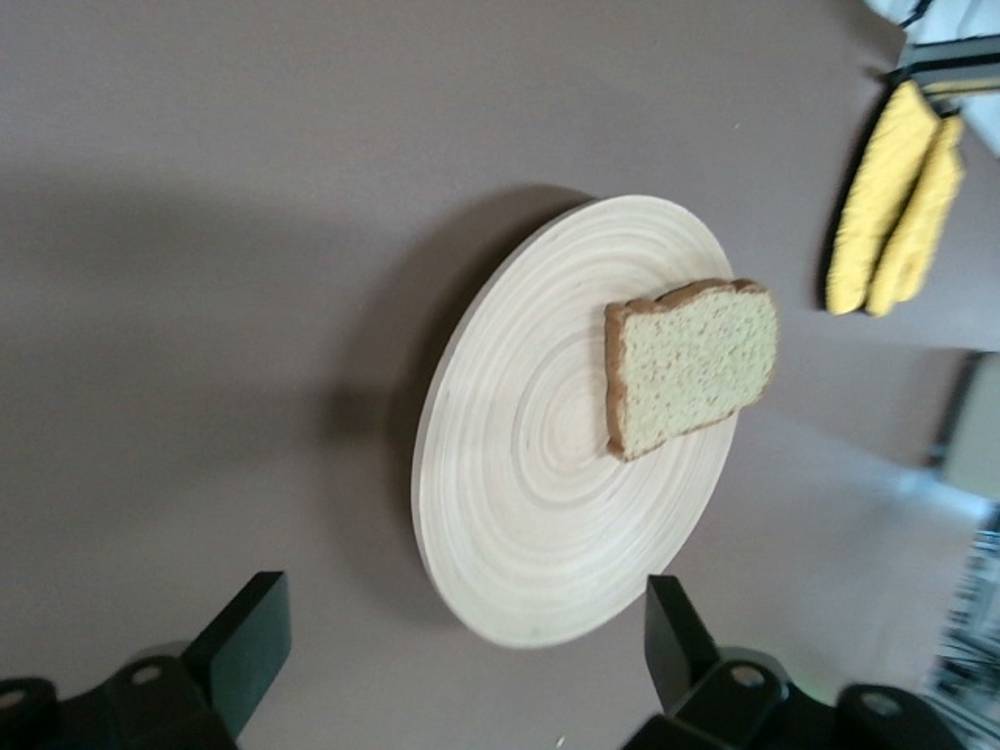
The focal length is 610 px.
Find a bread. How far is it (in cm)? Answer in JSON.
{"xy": [689, 355], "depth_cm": 43.5}
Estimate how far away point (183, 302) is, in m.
0.262
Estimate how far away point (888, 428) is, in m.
0.869
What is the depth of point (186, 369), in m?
0.269
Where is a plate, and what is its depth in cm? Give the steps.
Location: (542, 532)
Edges: (491, 639), (665, 202)
Span in the image = √((665 − 491)² + (639 − 202)²) = 470 px
Actual span ≈ 30.4 cm
Depth = focal length × actual span / span in the image = 610 × 30.4 / 470 = 39.5 cm
